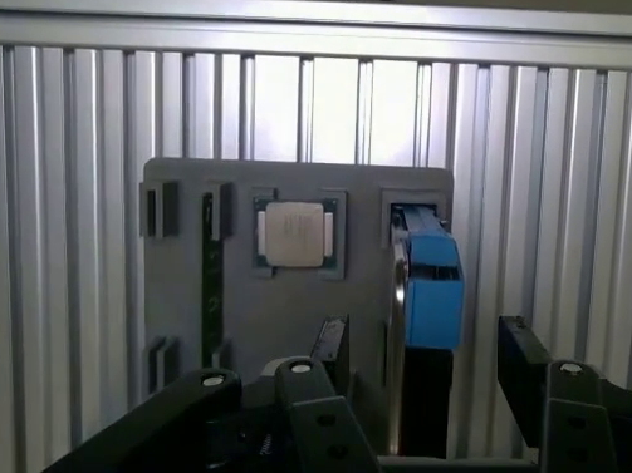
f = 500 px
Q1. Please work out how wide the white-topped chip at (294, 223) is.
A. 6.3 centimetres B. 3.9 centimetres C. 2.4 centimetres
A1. B. 3.9 centimetres

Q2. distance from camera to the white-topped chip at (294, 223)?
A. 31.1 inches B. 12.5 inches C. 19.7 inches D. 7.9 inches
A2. B. 12.5 inches

